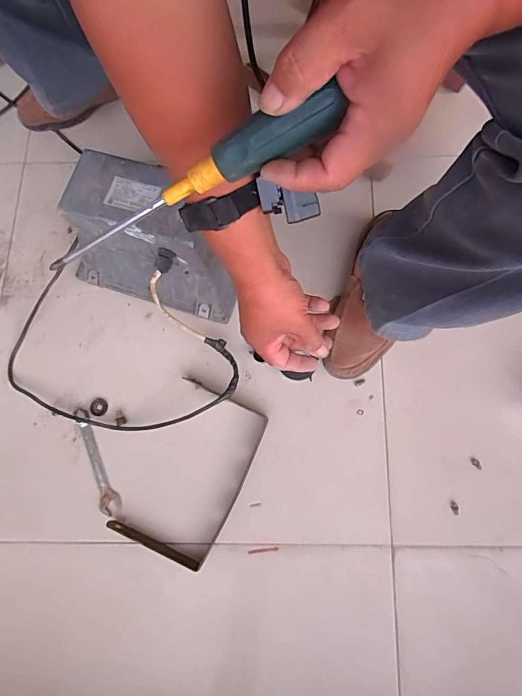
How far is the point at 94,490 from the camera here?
625 mm

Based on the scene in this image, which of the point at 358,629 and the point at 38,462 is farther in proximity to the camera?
the point at 38,462

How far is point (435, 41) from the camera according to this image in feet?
0.628

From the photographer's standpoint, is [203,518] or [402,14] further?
[203,518]

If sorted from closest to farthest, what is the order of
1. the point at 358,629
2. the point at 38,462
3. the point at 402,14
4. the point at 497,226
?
the point at 402,14, the point at 497,226, the point at 358,629, the point at 38,462

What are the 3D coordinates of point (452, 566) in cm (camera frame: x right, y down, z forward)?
(25.5, 28.6, 57.0)

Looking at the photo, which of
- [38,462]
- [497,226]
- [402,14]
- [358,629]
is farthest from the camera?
[38,462]

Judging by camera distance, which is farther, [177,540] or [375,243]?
[177,540]

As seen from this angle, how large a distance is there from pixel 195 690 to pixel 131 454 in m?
0.301

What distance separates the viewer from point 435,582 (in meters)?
0.567

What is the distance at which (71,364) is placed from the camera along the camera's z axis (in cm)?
66.2

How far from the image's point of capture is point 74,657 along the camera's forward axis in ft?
1.957

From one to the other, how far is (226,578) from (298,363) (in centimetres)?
32.6

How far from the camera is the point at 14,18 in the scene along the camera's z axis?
0.455m

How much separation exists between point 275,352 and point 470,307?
19.4 centimetres

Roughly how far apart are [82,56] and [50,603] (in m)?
0.743

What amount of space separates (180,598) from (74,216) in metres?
0.513

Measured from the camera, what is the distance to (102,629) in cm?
59.9

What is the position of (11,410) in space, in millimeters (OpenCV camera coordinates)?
(-369, 88, 659)

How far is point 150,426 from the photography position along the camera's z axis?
63.3 cm

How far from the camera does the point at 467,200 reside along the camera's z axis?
0.347m

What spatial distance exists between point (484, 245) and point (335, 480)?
38.6 centimetres

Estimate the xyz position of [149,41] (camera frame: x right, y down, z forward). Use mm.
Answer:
(-67, -185, 242)
